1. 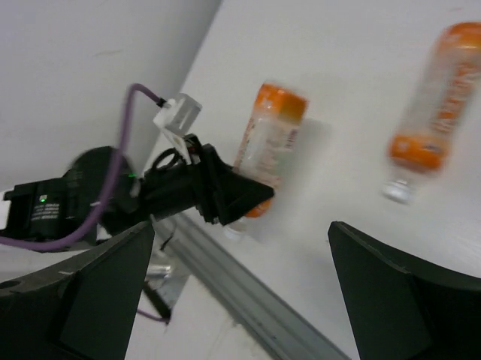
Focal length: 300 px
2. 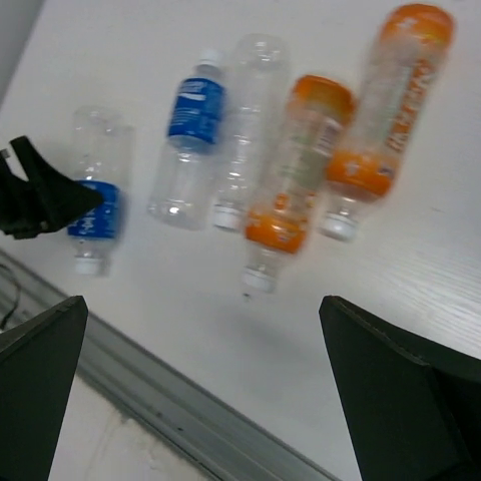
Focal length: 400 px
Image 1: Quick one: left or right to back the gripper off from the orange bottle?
left

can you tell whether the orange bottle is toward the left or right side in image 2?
right

